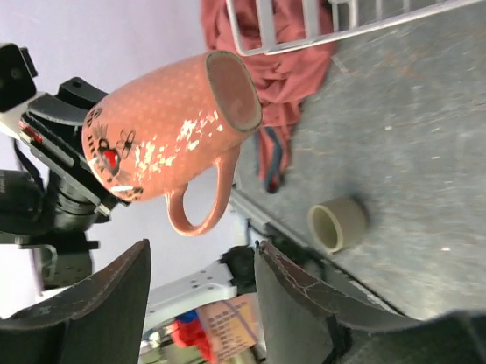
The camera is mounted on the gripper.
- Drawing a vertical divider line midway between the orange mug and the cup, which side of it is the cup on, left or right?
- Right
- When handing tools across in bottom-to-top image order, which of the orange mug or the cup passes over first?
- The cup
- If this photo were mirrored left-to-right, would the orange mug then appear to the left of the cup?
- No
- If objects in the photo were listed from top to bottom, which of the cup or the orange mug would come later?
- The cup
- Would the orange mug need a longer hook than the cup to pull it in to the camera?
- No
